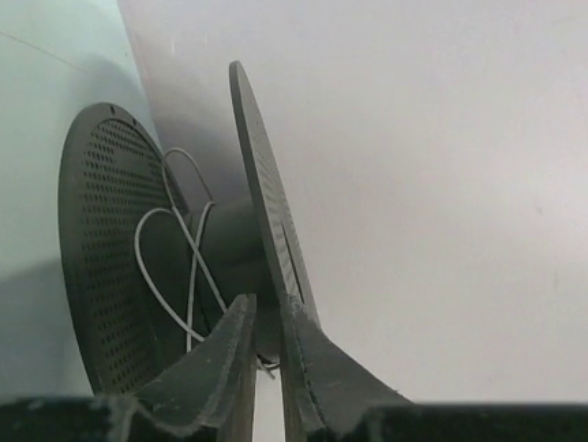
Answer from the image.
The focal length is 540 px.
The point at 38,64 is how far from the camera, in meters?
Approx. 0.21 m

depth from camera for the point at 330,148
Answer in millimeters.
Approx. 357 mm

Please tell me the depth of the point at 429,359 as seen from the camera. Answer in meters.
Approx. 0.38 m

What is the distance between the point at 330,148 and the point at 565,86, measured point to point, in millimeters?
Approx. 155 mm

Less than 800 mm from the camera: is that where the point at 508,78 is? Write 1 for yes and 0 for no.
1

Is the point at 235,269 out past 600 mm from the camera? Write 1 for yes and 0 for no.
0

